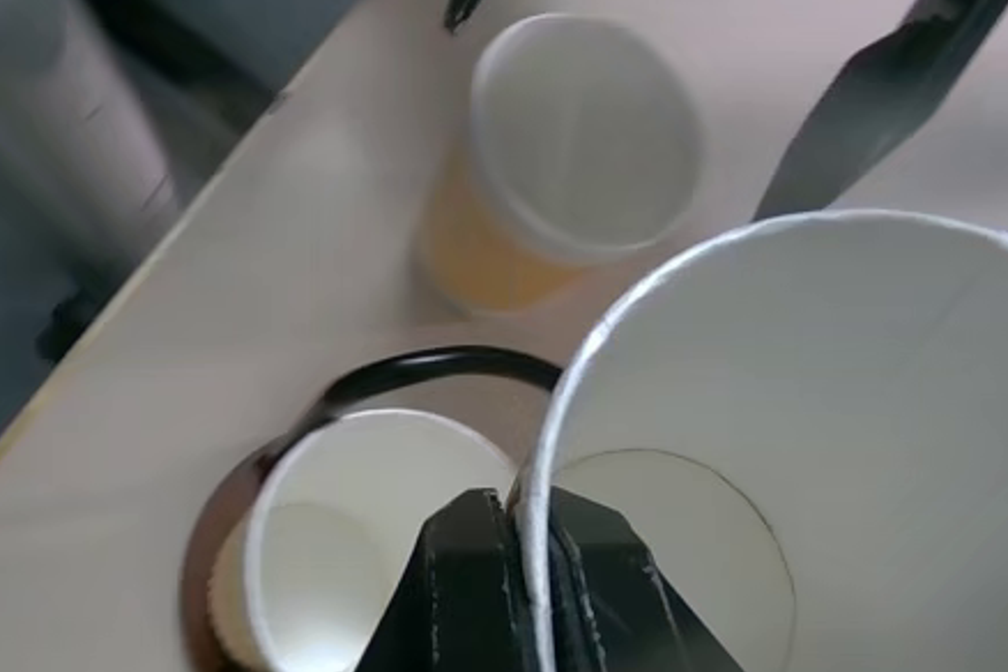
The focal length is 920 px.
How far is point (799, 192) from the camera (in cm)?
18.3
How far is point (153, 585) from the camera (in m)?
0.270
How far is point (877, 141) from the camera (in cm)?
16.9
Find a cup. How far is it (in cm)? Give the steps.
Position in the image: (590, 169)
Endpoints: (464, 139), (681, 218)
Size in pixels = √((681 − 464)² + (218 − 139)²) = 231 px
Actual size ≈ 6.6 cm
Distance = focal length × actual size / size in pixels = 920 × 6.6 / 231 = 26.3 cm
